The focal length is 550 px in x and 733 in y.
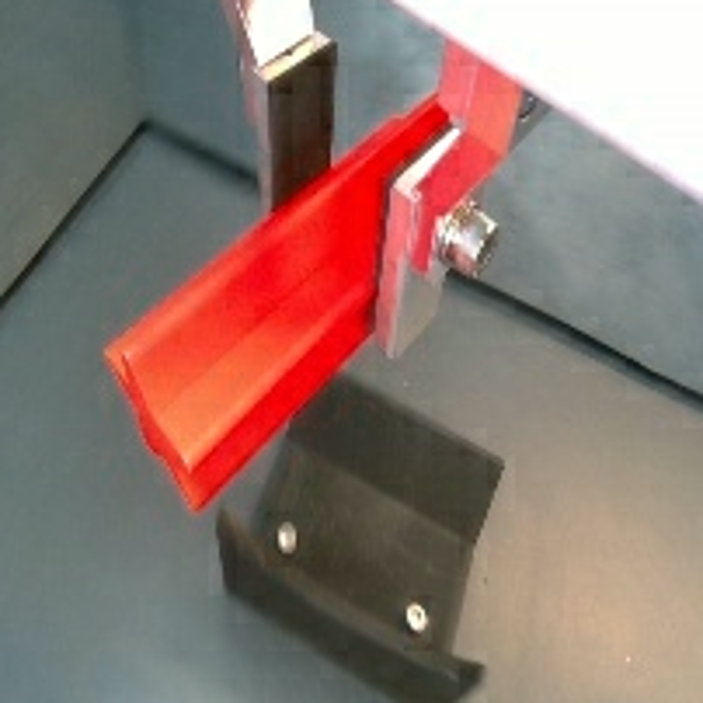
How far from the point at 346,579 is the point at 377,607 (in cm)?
2.0

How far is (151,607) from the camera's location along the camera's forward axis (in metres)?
0.278

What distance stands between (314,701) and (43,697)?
5.29 inches

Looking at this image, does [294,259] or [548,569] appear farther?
[548,569]

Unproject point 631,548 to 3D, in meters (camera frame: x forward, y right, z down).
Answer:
(0.333, 0.166, 0.088)

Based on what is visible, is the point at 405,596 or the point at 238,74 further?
the point at 238,74

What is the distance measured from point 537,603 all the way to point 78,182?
0.375m

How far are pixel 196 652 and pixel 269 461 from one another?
91mm

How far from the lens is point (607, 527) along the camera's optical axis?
33.7 centimetres

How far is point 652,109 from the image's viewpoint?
65mm

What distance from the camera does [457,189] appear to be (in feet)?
0.400

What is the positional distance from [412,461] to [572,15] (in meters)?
0.257

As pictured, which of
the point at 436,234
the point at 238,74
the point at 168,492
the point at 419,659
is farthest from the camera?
the point at 238,74

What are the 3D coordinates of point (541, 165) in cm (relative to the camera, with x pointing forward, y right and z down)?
(39.0, 13.1, -9.6)

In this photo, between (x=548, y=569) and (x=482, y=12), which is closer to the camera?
(x=482, y=12)

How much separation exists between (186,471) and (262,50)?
3.05 inches

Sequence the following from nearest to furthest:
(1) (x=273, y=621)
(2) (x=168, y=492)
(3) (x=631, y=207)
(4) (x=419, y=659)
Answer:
1. (4) (x=419, y=659)
2. (1) (x=273, y=621)
3. (2) (x=168, y=492)
4. (3) (x=631, y=207)

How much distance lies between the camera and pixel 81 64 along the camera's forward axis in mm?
396

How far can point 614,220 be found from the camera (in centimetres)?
38.5

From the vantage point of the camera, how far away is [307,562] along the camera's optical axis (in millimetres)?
294

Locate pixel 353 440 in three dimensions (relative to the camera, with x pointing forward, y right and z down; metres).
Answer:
(0.319, 0.001, 0.039)

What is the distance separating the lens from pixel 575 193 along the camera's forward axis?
38.8 centimetres

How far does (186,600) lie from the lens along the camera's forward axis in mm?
283
